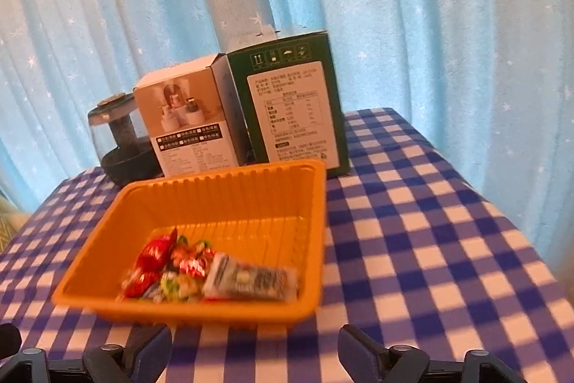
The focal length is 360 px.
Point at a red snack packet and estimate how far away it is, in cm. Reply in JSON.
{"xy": [154, 256], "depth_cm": 38.3}
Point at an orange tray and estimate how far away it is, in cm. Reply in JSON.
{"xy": [262, 214], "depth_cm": 43.3}
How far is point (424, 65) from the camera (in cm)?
62.3
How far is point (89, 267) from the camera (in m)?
0.37
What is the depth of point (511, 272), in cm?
28.3
